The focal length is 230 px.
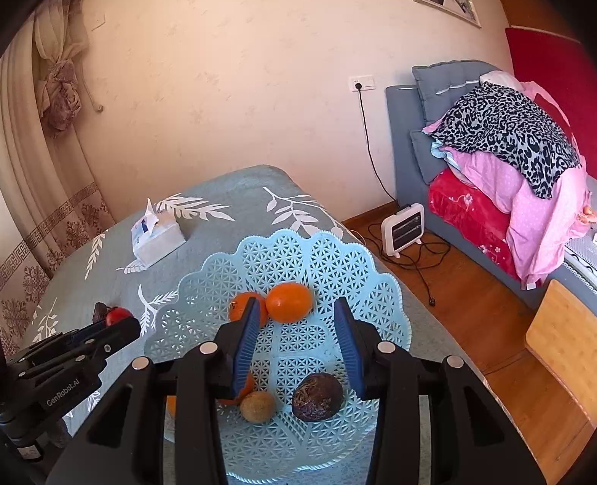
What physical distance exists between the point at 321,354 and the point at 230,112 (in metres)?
1.133

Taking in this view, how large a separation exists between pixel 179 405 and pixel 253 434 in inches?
4.92

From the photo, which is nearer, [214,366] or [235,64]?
[214,366]

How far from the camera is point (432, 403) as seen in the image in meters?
0.059

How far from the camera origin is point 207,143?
39.86 inches

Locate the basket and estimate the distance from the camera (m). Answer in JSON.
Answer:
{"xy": [297, 254], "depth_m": 0.231}

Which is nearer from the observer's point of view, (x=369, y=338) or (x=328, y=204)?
(x=369, y=338)

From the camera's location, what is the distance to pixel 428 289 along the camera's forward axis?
3.414 ft

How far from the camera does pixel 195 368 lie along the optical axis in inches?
2.50

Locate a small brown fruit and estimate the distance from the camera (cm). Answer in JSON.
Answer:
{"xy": [257, 407], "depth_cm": 13.6}

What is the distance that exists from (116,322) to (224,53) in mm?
1210

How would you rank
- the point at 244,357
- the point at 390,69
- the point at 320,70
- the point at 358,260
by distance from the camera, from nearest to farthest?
the point at 244,357 < the point at 358,260 < the point at 320,70 < the point at 390,69

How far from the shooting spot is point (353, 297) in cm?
19.0

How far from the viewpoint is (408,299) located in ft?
0.666

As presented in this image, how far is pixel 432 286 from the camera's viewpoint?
1044 millimetres

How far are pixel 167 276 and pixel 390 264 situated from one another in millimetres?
1165

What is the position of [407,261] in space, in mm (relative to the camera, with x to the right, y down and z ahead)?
(613, 104, 1219)

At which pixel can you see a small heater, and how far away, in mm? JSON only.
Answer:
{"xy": [403, 229], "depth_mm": 1212}

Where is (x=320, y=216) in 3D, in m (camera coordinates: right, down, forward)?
(0.032, -0.038, 0.343)

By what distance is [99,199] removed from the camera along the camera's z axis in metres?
0.851
